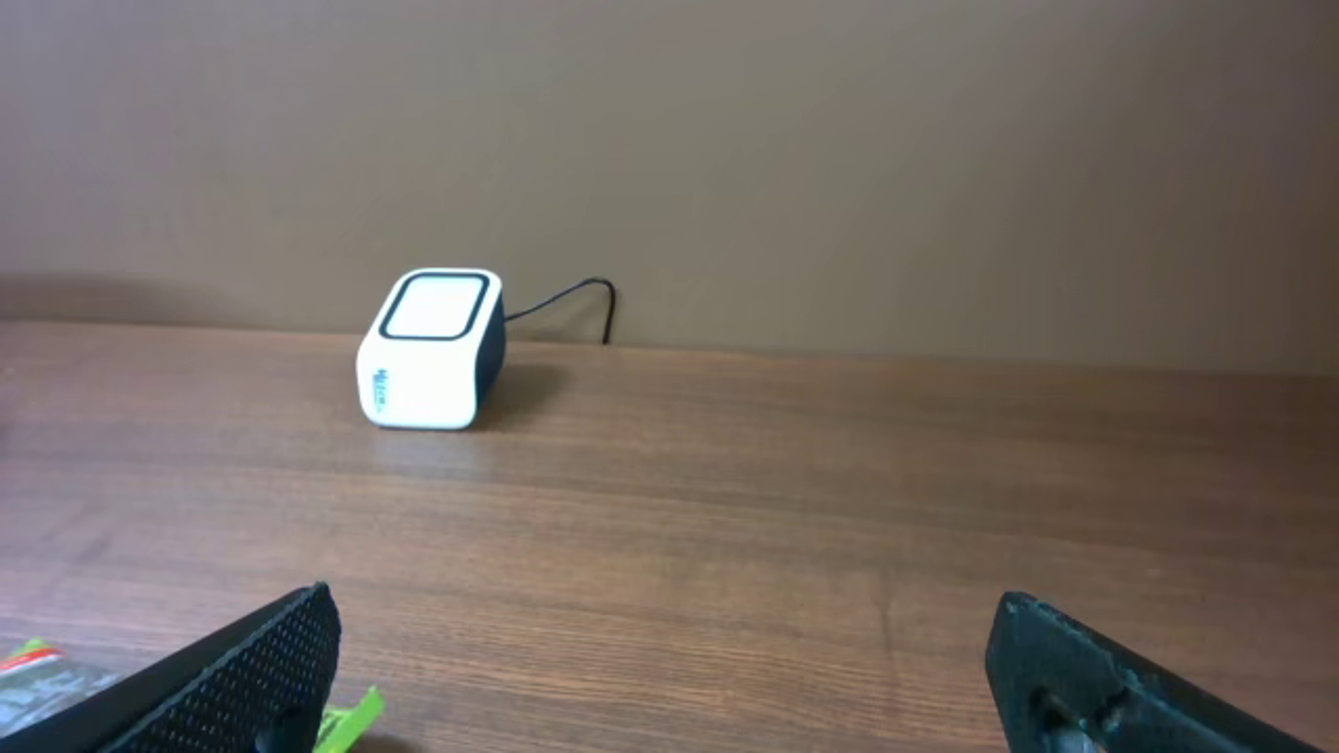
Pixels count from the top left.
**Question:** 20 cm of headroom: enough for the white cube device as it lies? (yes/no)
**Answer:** Yes.

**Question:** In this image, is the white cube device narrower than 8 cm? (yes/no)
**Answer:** No.

